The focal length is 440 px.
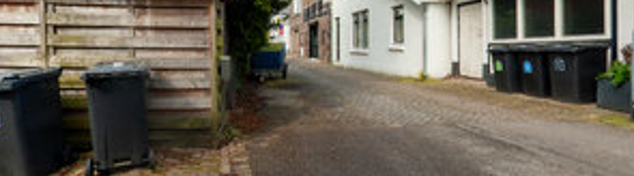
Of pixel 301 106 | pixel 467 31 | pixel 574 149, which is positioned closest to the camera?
pixel 574 149

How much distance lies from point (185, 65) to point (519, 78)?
691cm

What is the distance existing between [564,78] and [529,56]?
2.75 feet

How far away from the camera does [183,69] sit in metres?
4.37

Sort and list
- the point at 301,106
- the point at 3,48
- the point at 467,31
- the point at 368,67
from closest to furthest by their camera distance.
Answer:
the point at 3,48 → the point at 301,106 → the point at 467,31 → the point at 368,67

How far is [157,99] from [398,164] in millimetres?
2425

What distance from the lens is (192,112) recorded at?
4.44m

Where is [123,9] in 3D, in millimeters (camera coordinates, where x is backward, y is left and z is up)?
(-4207, 1990, 800)

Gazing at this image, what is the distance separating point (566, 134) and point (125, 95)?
4904 mm

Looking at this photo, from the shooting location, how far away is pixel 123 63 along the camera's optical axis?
4.01 meters

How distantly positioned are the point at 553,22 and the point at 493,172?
6.02 meters

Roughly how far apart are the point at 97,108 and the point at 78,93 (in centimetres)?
97

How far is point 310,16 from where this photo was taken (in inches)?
1016

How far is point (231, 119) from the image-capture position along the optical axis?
5980 millimetres

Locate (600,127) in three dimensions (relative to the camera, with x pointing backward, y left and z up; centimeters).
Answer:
(-601, -342, -46)

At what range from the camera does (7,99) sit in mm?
3085

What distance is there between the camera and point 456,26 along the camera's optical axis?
467 inches

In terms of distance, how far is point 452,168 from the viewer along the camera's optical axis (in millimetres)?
4090

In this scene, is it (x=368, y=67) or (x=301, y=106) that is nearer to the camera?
(x=301, y=106)

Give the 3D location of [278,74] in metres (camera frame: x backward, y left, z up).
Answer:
(-12.28, 1.19, 0.42)

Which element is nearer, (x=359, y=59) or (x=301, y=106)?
(x=301, y=106)

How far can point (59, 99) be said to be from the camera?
3.81 metres

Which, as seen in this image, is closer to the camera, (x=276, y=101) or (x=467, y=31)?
(x=276, y=101)
